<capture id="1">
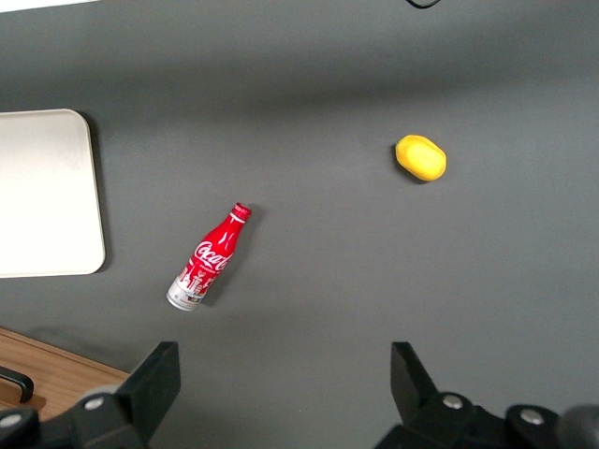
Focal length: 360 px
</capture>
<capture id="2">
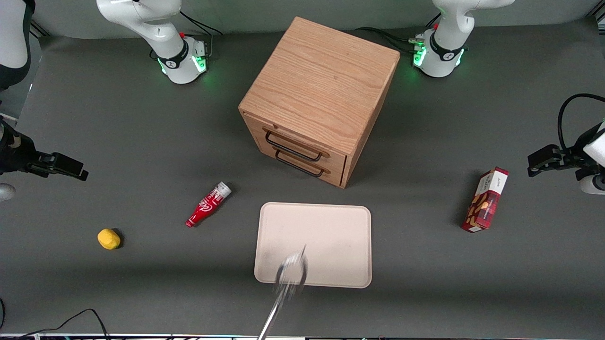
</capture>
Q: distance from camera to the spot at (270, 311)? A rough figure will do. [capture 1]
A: approx. 61 centimetres
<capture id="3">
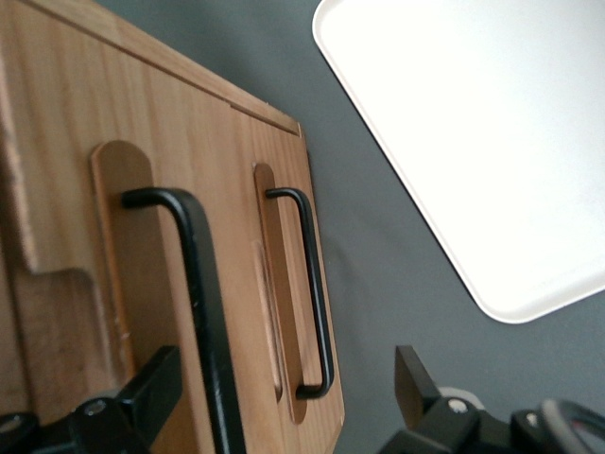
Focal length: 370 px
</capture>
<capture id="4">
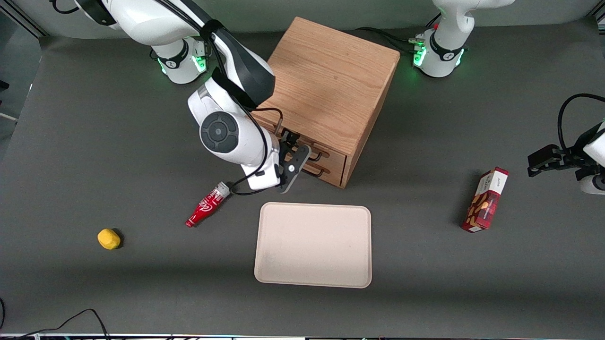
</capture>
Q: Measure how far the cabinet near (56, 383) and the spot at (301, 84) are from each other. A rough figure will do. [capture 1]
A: approx. 60 centimetres
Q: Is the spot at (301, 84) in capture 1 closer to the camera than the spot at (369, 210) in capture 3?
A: no
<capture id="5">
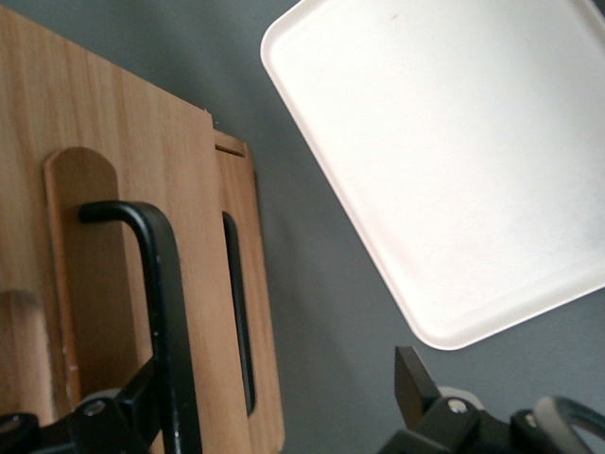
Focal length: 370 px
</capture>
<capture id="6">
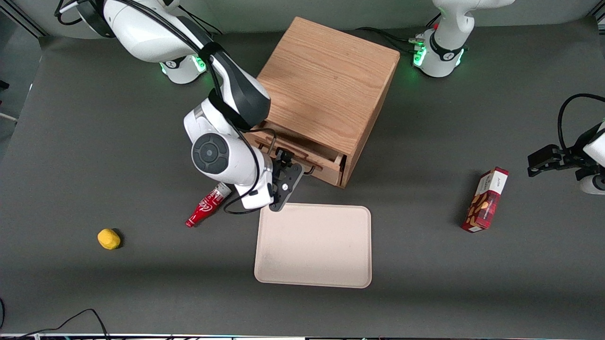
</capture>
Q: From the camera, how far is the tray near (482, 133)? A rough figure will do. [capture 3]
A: approx. 35 centimetres
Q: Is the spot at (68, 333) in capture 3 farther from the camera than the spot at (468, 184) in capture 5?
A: no
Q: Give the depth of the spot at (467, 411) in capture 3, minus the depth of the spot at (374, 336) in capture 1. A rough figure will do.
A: -52 centimetres
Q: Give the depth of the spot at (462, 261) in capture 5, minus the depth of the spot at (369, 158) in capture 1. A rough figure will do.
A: -22 centimetres
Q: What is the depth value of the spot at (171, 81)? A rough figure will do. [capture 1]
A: approx. 56 centimetres
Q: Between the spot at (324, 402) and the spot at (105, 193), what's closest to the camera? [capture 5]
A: the spot at (105, 193)
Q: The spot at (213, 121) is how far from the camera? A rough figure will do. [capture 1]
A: approx. 57 centimetres
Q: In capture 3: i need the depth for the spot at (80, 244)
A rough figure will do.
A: approx. 13 centimetres
